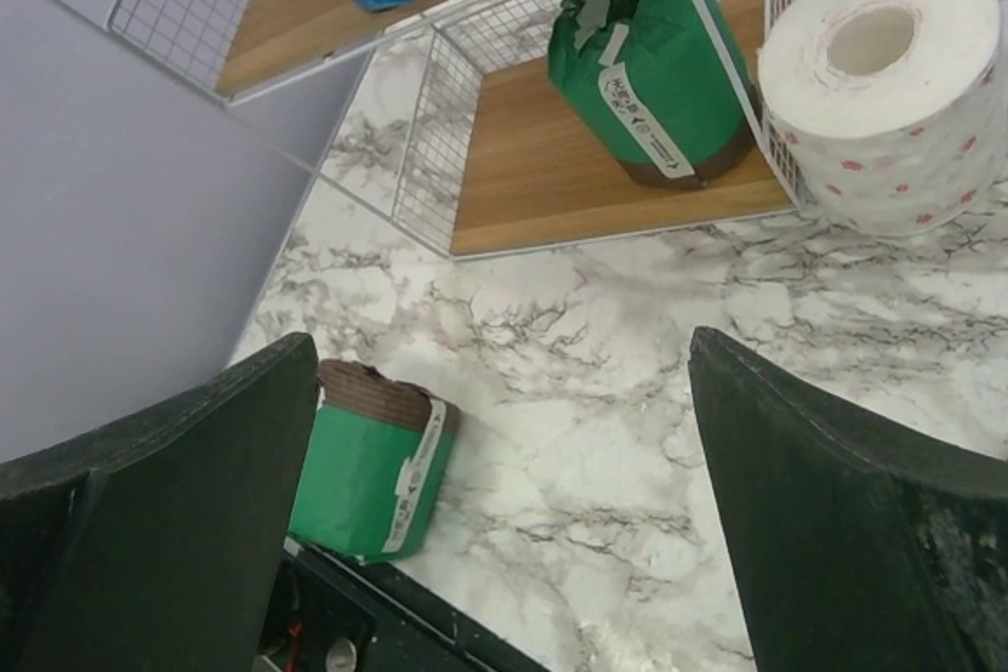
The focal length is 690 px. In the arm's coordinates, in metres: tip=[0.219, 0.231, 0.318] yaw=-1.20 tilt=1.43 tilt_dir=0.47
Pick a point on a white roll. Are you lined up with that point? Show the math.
White roll: pixel (881, 72)
Spot straight below the gripper: (826, 525)
Offset right in the image ≈ 0.094 m
Offset up in the image ≈ 0.183 m
Image right, in the arm's axes = (cos(yaw), sin(yaw)) = (cos(-1.20), sin(-1.20)) = (0.362, -0.932)
Image up, in the arm's axes = (-sin(yaw), cos(yaw)) = (0.932, 0.362)
Move = offset right × image right + offset up × image up = 0.094 × (0.362, -0.932) + 0.183 × (0.932, 0.362) = (0.205, -0.021) m
Goal = tip + move = (0.219, 0.231) + (0.205, -0.021) = (0.424, 0.210) m
Distance to move = √(0.205² + (-0.021)²) = 0.206 m
Lined up (within 0.02 m)? 0.206 ≥ 0.02, so no
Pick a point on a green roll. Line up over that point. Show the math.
Green roll: pixel (382, 436)
Spot straight below the gripper: (826, 525)
Offset right in the image ≈ -0.254 m
Offset up in the image ≈ 0.070 m
Image right, in the arm's axes = (cos(yaw), sin(yaw)) = (cos(-1.20), sin(-1.20)) = (0.362, -0.932)
Image up, in the arm's axes = (-sin(yaw), cos(yaw)) = (0.932, 0.362)
Move = offset right × image right + offset up × image up = -0.254 × (0.362, -0.932) + 0.070 × (0.932, 0.362) = (-0.027, 0.262) m
Goal = tip + move = (0.219, 0.231) + (-0.027, 0.262) = (0.192, 0.493) m
Distance to move = √((-0.027)² + 0.262²) = 0.263 m
Lined up already (within 0.02 m)? 0.263 ≥ 0.02, so no
